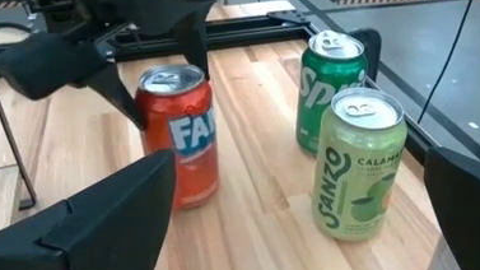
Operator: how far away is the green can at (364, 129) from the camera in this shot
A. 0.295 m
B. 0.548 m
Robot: A
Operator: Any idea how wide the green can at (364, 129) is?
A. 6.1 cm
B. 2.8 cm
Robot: A
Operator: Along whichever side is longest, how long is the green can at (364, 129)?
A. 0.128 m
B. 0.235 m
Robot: A
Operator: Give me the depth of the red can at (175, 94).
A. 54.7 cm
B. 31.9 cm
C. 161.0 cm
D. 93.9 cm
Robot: B
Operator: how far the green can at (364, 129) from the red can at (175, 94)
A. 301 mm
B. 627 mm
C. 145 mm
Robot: C
